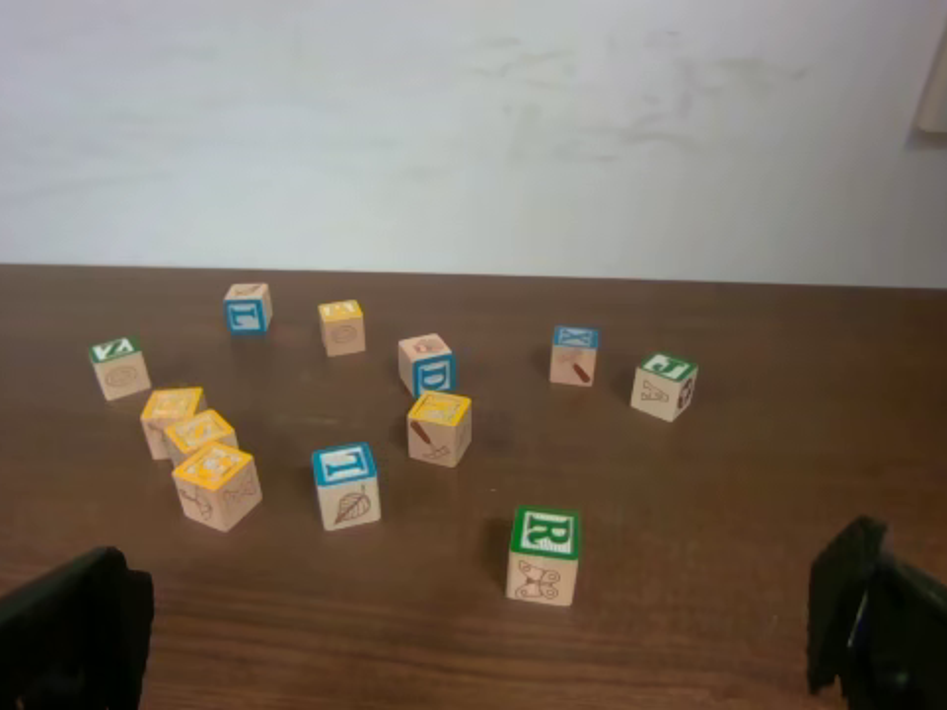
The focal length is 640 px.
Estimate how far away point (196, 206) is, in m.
0.62
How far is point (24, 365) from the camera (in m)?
0.48
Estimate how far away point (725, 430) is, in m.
0.40
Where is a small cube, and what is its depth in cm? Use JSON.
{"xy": [663, 385], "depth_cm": 40.6}
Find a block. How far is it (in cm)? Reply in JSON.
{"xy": [545, 541], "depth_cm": 28.5}
